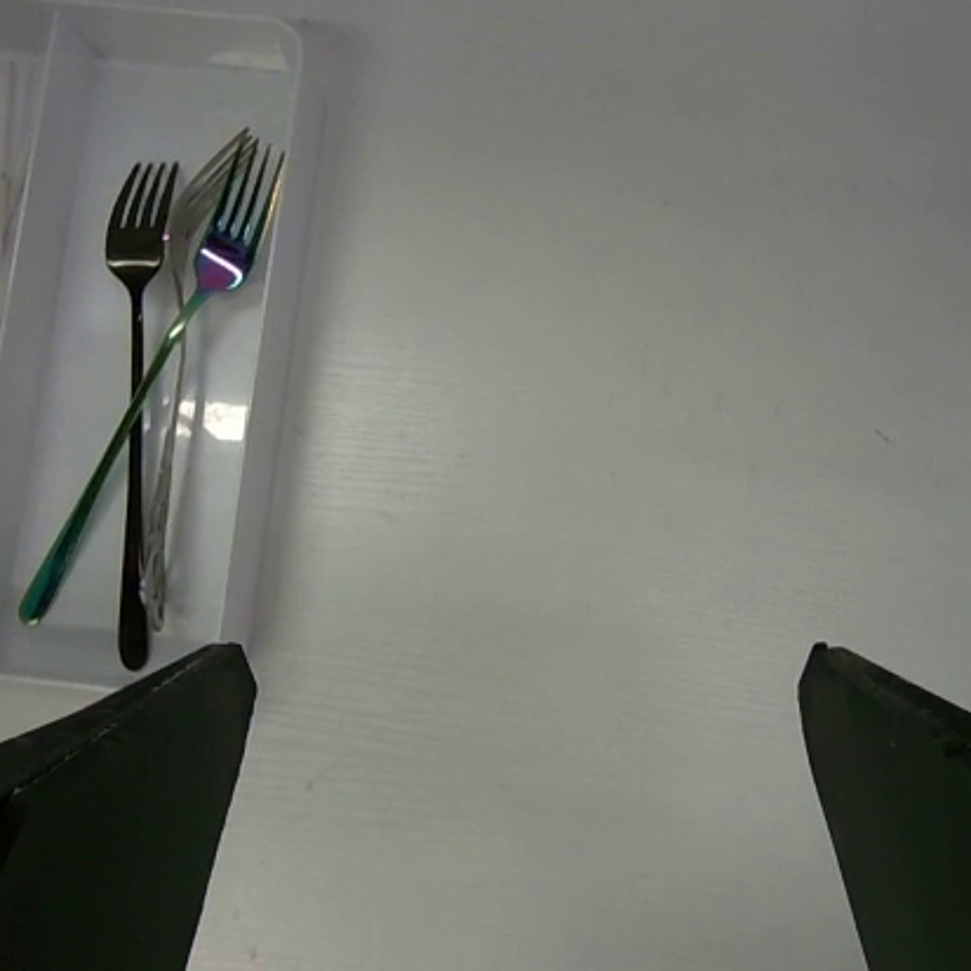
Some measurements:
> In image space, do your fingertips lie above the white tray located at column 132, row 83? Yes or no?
no
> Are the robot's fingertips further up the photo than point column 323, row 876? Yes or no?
yes
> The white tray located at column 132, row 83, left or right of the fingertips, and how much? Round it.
left by 0.17 m
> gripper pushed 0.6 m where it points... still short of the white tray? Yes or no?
no
